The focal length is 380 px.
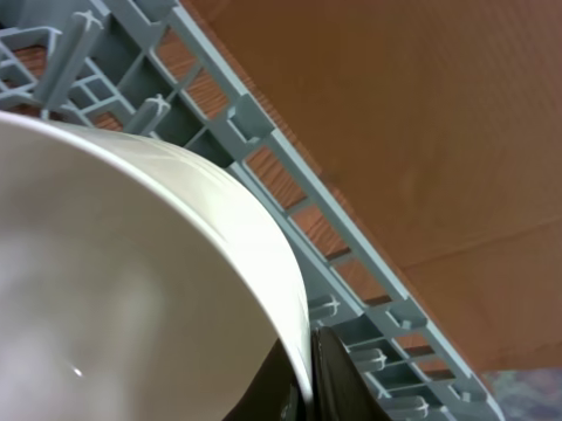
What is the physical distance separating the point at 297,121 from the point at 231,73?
19.0cm

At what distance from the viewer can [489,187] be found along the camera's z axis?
0.376 m

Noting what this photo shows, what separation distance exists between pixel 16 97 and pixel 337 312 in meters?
0.255

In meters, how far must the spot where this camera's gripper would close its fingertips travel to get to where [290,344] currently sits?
0.027

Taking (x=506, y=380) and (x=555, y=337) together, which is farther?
(x=506, y=380)

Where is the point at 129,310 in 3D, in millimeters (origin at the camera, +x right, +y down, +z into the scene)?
(-56, 37, 144)

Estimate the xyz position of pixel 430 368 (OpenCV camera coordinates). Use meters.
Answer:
(0.126, 0.133, 0.310)

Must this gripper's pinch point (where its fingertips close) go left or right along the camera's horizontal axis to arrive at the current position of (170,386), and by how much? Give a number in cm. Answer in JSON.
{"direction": "left", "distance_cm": 4.6}

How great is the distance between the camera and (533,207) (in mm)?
367

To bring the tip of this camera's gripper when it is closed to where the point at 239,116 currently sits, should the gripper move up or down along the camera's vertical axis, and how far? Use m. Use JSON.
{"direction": "up", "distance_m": 0.099}

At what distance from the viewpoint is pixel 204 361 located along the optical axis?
0.141 metres

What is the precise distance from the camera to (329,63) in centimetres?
38.5

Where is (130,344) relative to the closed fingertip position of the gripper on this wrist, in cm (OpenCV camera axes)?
(-6.2, 1.5, 4.9)

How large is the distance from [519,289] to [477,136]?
0.649 ft

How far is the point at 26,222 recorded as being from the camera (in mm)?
122

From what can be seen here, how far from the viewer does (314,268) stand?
28.6 cm

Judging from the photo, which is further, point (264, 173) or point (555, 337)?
point (555, 337)

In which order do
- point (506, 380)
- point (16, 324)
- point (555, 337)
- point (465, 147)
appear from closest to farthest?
1. point (16, 324)
2. point (465, 147)
3. point (555, 337)
4. point (506, 380)

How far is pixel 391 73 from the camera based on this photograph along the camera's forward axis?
1.188 ft

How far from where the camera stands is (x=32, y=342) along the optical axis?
131 mm

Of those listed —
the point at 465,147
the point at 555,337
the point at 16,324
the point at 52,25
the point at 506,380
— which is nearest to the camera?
the point at 16,324

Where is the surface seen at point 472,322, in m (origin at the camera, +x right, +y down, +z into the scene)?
(0.251, 0.146, 0.479)

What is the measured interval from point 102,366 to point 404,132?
34.2 centimetres

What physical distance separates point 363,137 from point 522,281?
24.7 cm

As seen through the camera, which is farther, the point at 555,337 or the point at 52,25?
the point at 555,337

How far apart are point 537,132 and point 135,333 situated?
363 mm

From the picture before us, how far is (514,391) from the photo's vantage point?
1.680ft
